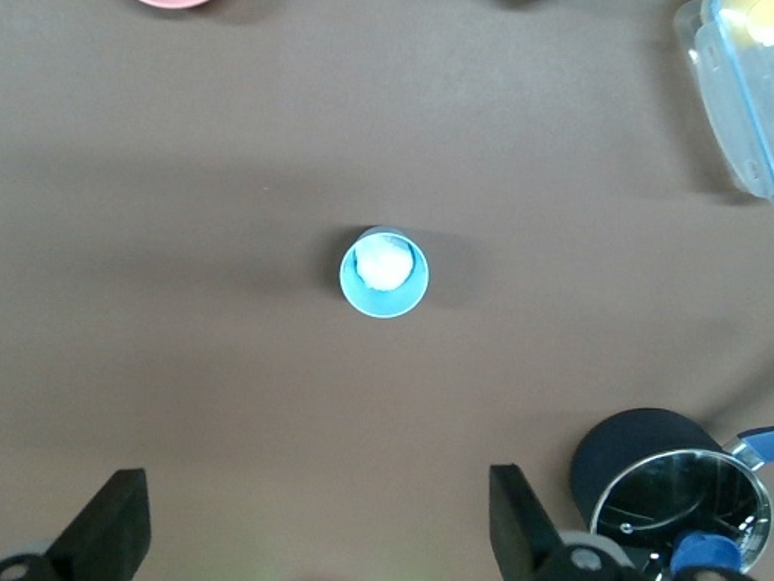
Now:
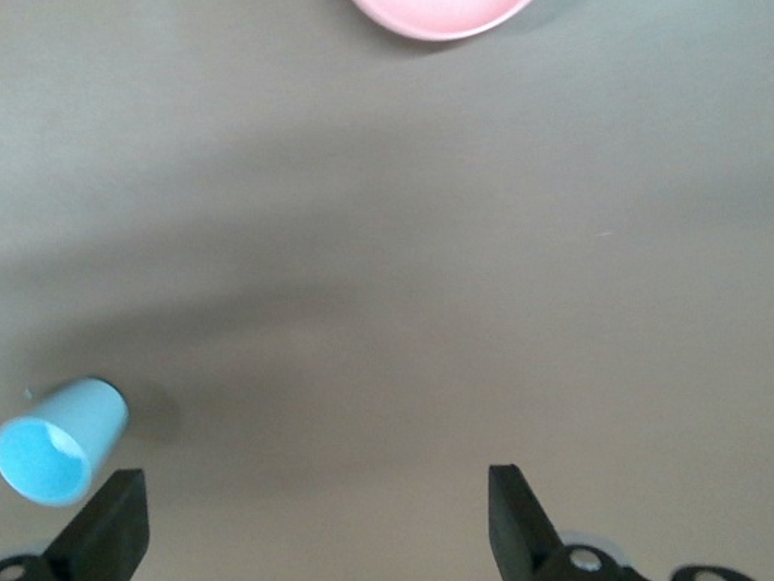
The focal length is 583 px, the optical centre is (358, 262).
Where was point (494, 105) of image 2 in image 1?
[205, 67]
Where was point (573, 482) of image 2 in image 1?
[221, 378]
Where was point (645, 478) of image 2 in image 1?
[274, 385]
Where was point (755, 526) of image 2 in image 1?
[346, 439]
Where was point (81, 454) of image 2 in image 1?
out of view
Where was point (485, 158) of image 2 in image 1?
[193, 104]
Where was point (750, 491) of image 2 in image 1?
[346, 410]
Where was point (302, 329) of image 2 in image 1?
[31, 202]
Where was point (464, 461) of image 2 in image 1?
[141, 342]
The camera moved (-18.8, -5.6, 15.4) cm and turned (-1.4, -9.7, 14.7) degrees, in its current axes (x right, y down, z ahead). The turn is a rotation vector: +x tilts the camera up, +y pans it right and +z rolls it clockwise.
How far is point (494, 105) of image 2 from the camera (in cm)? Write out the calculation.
In image 1: (205, 67)
Lens distortion: small
With the camera's turn undone = (205, 67) rotated by (1.4, 9.7, -14.7) degrees = (261, 90)
Disparity in x = 261 - 494 = -233 px
Pixels from centre = 261 - 358 = -97 px
Depth = (focal length * move right - pixels from centre * move ahead) / disparity = (583 * (-18.8) - (-97) * 15.4) / (-233) = (-10960.4 - (-1493.8)) / (-233) = -9466.6 / (-233) = 40.6 cm
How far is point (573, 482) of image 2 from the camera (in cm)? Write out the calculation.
In image 1: (221, 378)
Lens distortion: small
With the camera's turn undone = (221, 378) rotated by (1.4, 9.7, -14.7) degrees = (352, 379)
Disparity in x = 352 - 573 = -221 px
Pixels from centre = 352 - 358 = -6 px
Depth = (focal length * move right - pixels from centre * move ahead) / disparity = (583 * (-18.8) - (-6) * 15.4) / (-221) = (-10960.4 - (-92.4)) / (-221) = -10868 / (-221) = 49.2 cm
